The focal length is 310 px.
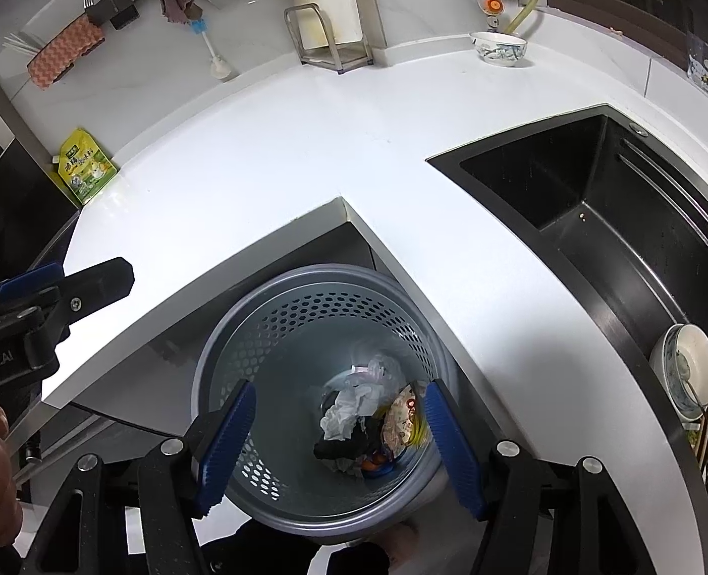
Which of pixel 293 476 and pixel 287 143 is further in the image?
pixel 287 143

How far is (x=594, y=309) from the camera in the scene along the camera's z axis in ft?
0.58

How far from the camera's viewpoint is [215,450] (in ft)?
0.24

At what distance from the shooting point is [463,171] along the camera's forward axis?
278 mm

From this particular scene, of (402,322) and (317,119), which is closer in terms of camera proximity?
(402,322)

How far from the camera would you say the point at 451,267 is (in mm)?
221

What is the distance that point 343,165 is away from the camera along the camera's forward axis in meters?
0.32

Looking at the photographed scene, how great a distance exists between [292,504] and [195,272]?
9.85 inches

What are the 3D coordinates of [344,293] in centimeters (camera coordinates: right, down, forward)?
(-1.1, 0.7, 34.4)

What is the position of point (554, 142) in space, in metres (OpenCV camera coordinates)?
(0.273, -0.203, 0.324)

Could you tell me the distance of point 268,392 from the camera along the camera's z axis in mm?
402

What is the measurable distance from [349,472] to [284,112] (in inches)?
23.40

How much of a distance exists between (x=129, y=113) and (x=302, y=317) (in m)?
0.67

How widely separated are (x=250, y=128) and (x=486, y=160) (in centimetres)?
36.3

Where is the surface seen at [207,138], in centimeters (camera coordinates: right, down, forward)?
(-26.0, -27.6, 47.3)

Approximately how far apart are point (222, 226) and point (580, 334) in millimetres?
340

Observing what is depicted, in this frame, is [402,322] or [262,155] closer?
[402,322]

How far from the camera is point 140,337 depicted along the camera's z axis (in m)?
0.28

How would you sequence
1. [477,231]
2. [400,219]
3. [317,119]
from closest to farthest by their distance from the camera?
1. [477,231]
2. [400,219]
3. [317,119]

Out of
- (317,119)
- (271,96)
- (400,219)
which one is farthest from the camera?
(271,96)

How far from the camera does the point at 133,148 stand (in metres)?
0.57

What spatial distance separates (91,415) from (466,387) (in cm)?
55.2

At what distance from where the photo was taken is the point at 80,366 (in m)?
0.25
